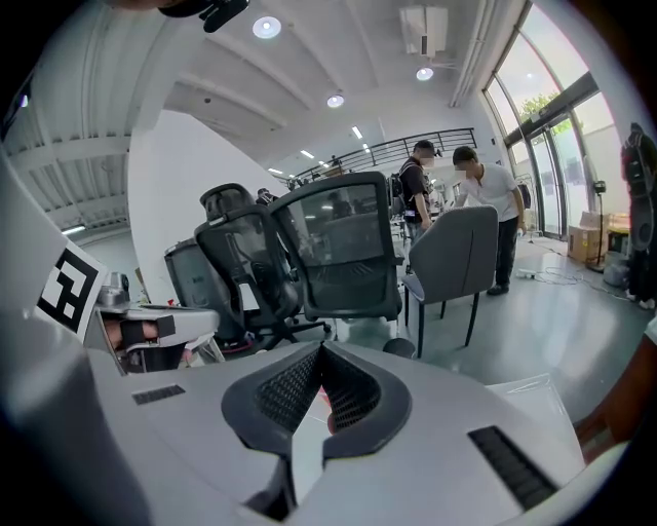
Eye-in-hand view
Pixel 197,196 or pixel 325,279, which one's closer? Pixel 325,279.
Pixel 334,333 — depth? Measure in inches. 45.8 inches.
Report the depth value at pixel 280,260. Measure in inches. 31.2 inches.
